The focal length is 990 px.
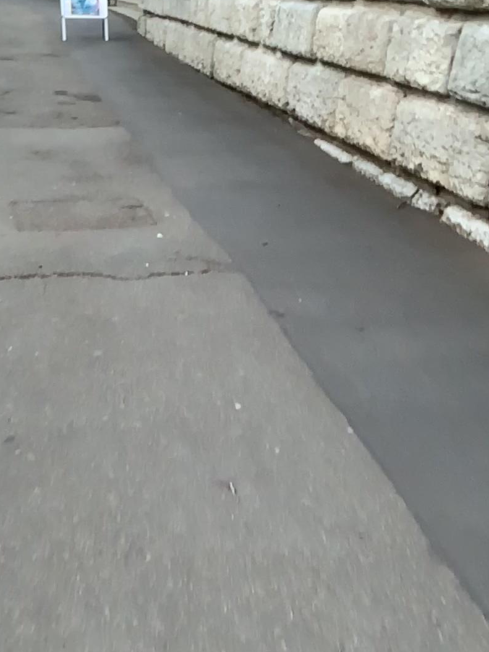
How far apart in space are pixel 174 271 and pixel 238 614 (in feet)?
7.42

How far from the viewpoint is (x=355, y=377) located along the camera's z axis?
11.3ft

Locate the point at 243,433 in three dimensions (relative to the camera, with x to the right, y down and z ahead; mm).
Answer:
(-4, 329, 3046)

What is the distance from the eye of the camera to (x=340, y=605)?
90.2 inches

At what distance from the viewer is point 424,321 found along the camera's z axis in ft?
12.8

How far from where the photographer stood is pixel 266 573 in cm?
239

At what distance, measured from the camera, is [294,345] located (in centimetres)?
367

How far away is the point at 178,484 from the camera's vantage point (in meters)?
2.76

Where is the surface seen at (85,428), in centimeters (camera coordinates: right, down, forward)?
(-49, 32, 303)

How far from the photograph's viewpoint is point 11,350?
351 centimetres

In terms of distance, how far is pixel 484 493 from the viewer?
9.06ft

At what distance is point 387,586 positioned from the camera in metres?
2.36

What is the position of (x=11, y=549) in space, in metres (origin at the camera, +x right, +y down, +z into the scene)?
(-0.57, 0.55, 2.43)
